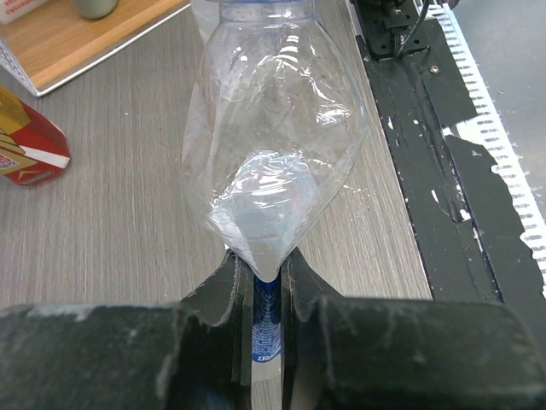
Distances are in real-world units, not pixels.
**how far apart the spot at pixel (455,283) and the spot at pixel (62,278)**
About 38.4 cm

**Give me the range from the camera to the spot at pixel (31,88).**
About 39.7 cm

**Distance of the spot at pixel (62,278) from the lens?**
About 33.4 cm

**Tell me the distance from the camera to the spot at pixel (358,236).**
About 33.3 cm

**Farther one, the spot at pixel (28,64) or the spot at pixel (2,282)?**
The spot at pixel (28,64)

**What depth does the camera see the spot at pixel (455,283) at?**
About 31.3 cm

